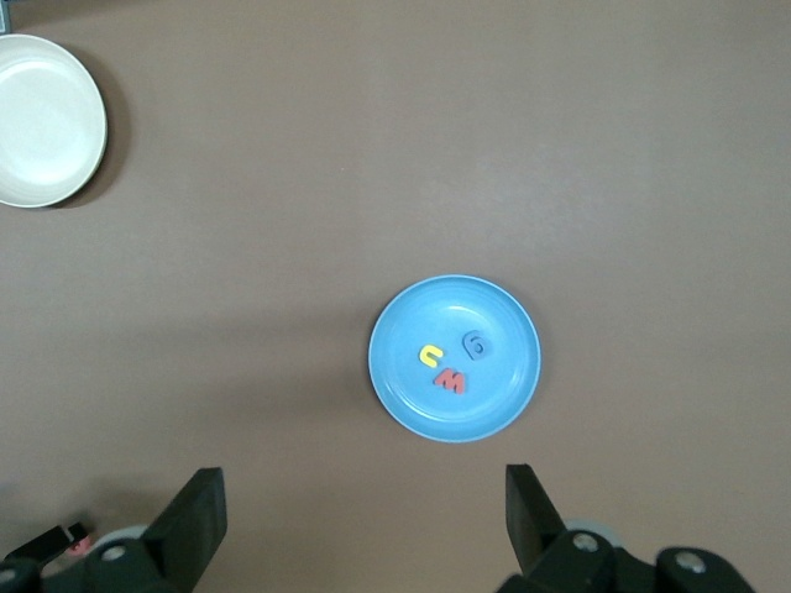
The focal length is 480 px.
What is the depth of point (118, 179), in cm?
58.2
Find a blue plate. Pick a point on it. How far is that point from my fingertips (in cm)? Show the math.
Where the fingertips would meet: at (366, 472), depth ≈ 16.4 cm
Blue plate: at (454, 352), depth ≈ 56.9 cm
Ahead = object depth - fingertip depth = 56.9 - 16.4 = 40.5 cm
Right of the fingertips ≈ 7.7 cm
Down from the fingertips ≈ 0.5 cm
Distance = √(ahead² + right² + down²) = √(40.5² + 7.7² + 0.5²) = 41.2 cm
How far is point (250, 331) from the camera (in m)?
0.59
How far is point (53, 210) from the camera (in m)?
0.59
